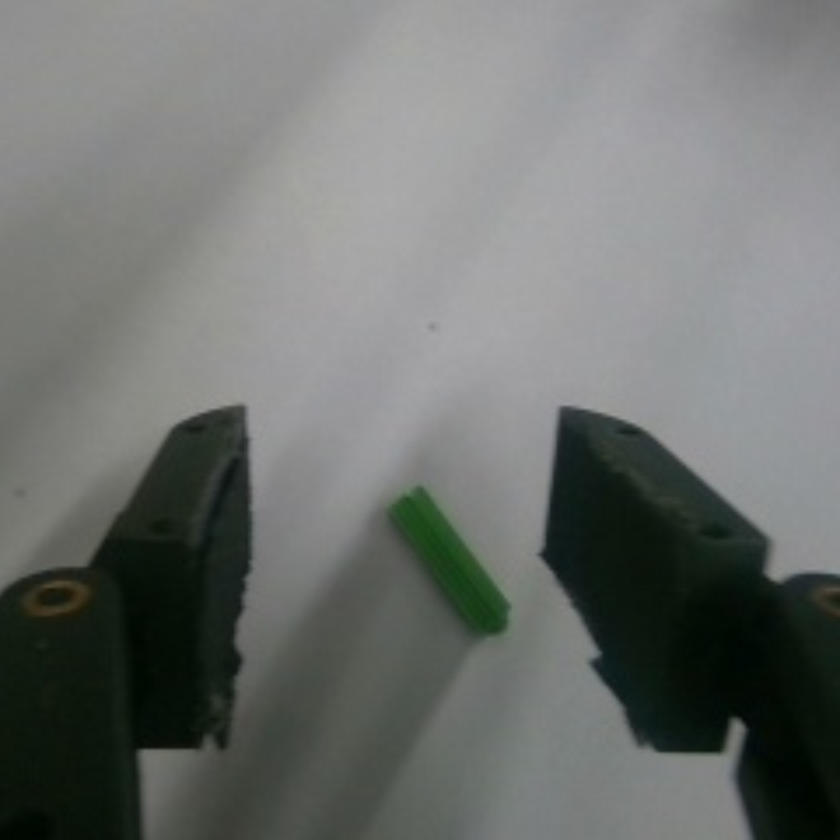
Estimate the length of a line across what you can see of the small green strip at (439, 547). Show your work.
Real size ~ 2.5 cm
Opposite edges: (404, 499), (502, 631)
Size in the image = sqrt((502 - 404)**2 + (631 - 499)**2) = 164 px
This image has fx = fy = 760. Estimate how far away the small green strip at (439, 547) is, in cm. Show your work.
Distance = focal length * real size / size in the image = 760 * 2.5 / 164 = 11.6 cm
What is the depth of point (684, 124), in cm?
16.5
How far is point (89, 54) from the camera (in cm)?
14.4
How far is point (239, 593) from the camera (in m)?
0.09
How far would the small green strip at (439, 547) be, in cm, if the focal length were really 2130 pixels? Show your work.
Distance = focal length * real size / size in the image = 2130 * 2.5 / 164 = 32.5 cm
